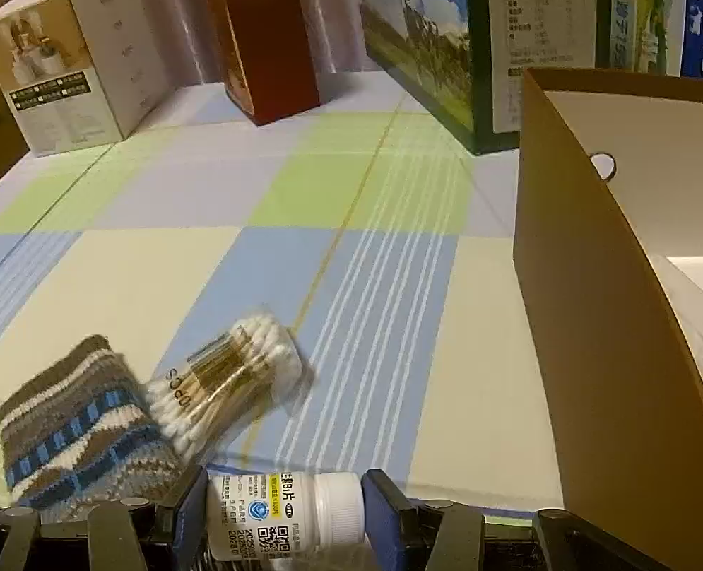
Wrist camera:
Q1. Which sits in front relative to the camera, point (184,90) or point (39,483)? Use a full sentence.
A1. Looking at point (184,90) and point (39,483), the camera sits closer to point (39,483).

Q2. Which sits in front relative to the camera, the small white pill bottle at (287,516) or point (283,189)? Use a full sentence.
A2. Looking at the small white pill bottle at (287,516) and point (283,189), the camera sits closer to the small white pill bottle at (287,516).

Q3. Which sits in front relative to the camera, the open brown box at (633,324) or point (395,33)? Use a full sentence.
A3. Looking at the open brown box at (633,324) and point (395,33), the camera sits closer to the open brown box at (633,324).

